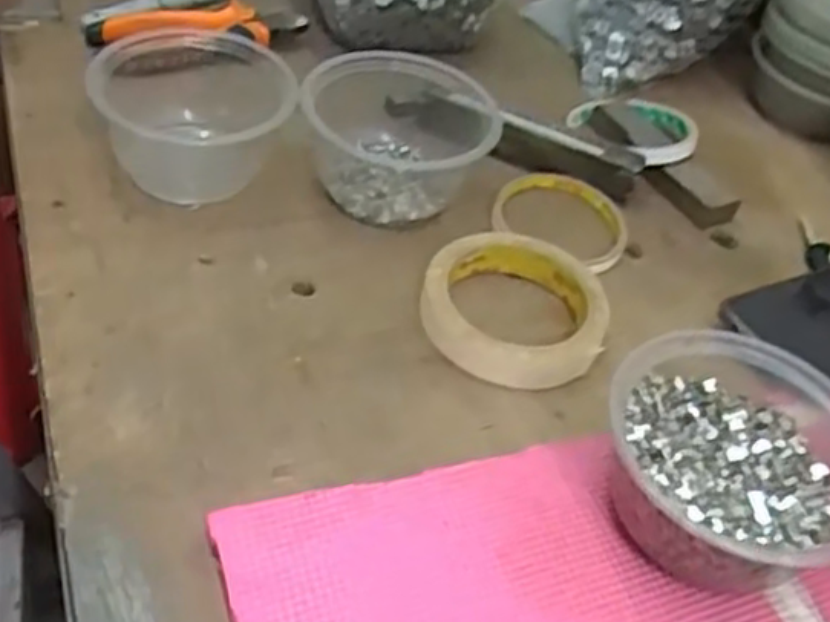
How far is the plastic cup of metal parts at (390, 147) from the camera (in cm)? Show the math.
Opposite edges: (308, 131), (502, 131)
True span ≈ 11.9 cm
Span in the image = 502 - 308 = 194 px
Focal length ≈ 980 px
Depth = focal length · true span / span in the image = 980 · 11.9 / 194 = 60.1 cm
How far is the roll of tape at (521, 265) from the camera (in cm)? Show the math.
Opposite edges: (418, 310), (609, 310)
True span ≈ 10.3 cm
Span in the image = 609 - 418 = 191 px
Depth = focal length · true span / span in the image = 980 · 10.3 / 191 = 52.8 cm
